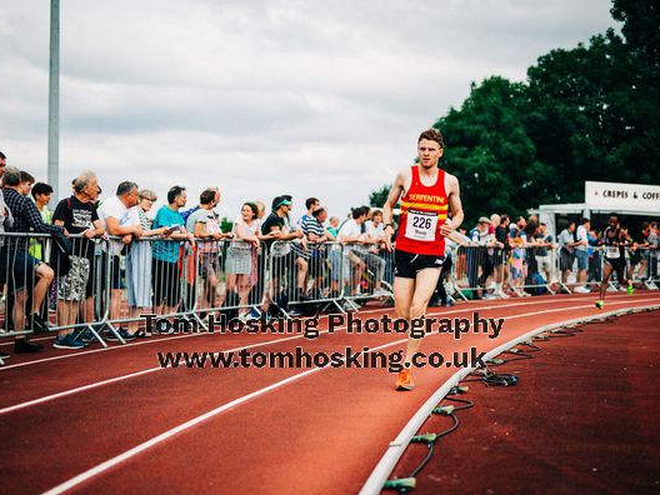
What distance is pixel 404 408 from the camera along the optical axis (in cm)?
645

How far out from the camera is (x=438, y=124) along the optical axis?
58287mm

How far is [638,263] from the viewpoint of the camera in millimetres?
25242

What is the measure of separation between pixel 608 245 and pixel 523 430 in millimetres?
14099

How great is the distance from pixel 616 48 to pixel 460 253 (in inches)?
1715

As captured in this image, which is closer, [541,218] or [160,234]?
[160,234]

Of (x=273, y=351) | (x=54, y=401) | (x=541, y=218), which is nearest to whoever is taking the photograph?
(x=54, y=401)

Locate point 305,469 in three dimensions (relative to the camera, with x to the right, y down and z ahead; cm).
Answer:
(-15, 137, 475)

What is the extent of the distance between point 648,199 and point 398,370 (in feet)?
113

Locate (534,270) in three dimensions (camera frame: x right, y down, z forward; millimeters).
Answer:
(5754, 651, 21652)

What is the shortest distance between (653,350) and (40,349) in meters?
7.92

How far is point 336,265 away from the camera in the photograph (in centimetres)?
1523

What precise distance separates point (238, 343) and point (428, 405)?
4793mm

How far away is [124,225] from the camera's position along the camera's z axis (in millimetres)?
10745

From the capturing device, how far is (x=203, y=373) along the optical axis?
26.4ft

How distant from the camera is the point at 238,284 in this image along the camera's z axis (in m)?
12.7

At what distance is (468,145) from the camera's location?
55526 mm

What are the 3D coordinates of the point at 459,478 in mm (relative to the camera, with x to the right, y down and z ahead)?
(774, 1379, 4596)

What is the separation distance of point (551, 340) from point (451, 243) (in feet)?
21.4

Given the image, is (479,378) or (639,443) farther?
(479,378)

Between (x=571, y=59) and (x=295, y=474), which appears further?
(x=571, y=59)

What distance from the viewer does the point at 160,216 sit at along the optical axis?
38.7ft

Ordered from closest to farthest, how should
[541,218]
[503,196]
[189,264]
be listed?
[189,264], [541,218], [503,196]
